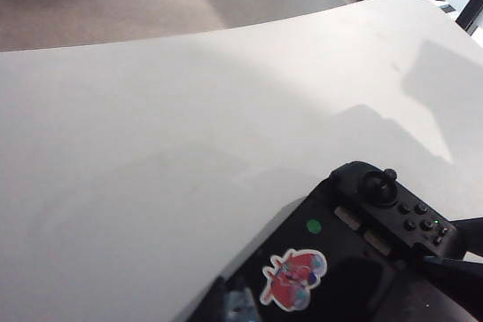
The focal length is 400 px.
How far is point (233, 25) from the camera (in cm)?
158.8
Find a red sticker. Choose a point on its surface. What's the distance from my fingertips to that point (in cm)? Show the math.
Where the fingertips would meet: at (227, 292), depth ≈ 9.5 cm
Red sticker: at (296, 272), depth ≈ 25.7 cm
Ahead = object depth − fingertip depth = 25.7 − 9.5 = 16.2 cm
Right of the fingertips ≈ 2.8 cm
Down from the fingertips ≈ 5.2 cm
Total distance = √(ahead² + right² + down²) = √(16.2² + 2.8² + 5.2²) = 17.2 cm
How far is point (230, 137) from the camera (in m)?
0.34
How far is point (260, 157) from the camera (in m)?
0.34
